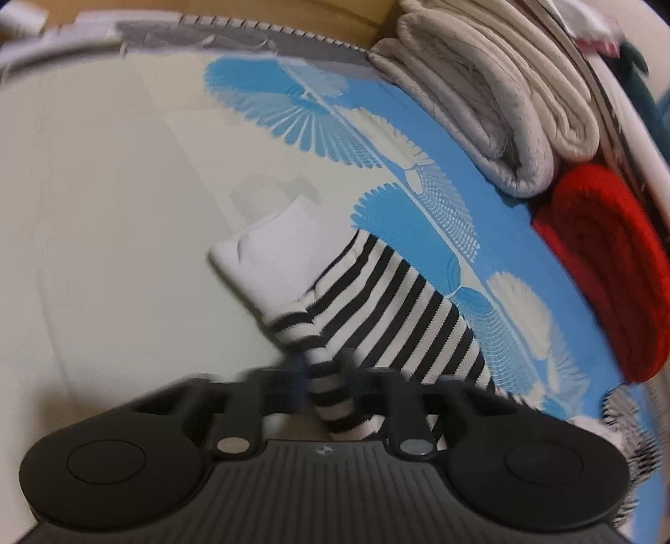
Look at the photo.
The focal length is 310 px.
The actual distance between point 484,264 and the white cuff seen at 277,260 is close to 11.0in.
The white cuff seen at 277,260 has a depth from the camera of 8.2in.
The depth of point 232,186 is 9.2in.
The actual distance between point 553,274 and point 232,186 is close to 23.4in.
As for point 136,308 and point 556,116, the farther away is point 556,116.
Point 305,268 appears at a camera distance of 8.4in.
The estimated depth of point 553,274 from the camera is 19.7in.
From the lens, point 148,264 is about 6.7in away.
